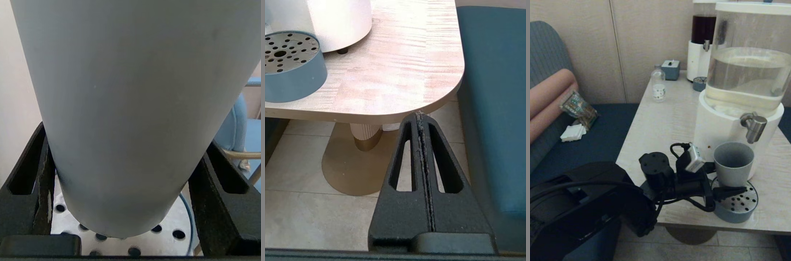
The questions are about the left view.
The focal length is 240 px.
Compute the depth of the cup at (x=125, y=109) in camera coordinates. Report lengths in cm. 5.4
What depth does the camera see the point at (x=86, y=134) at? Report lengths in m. 0.062
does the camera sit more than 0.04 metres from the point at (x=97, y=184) Yes.
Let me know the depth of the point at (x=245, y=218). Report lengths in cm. 7.3
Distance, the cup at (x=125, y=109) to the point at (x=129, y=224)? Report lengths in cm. 6.8
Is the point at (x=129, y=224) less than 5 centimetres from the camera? No.
